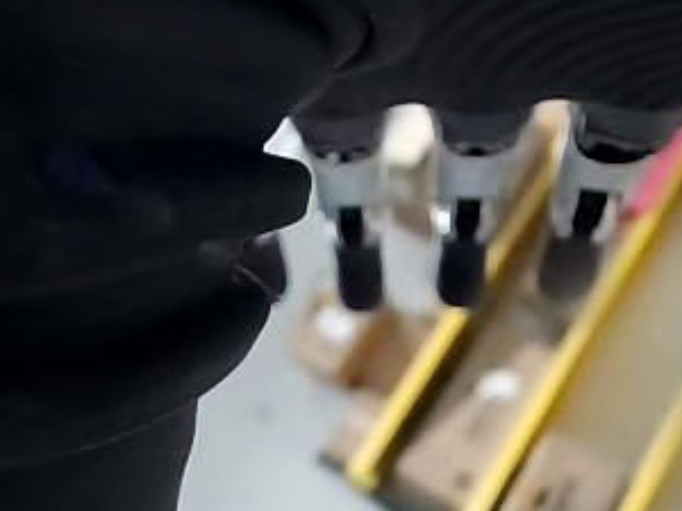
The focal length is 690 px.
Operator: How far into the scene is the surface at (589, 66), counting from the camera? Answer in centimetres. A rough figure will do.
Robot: 9 cm from the camera.
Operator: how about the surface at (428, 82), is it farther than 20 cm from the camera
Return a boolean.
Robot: False
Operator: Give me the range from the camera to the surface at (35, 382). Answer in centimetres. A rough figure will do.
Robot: Depth: 6 cm.
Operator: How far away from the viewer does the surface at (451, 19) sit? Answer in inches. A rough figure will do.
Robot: Estimated at 3 in.
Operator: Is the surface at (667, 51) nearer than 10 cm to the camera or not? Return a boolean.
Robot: True
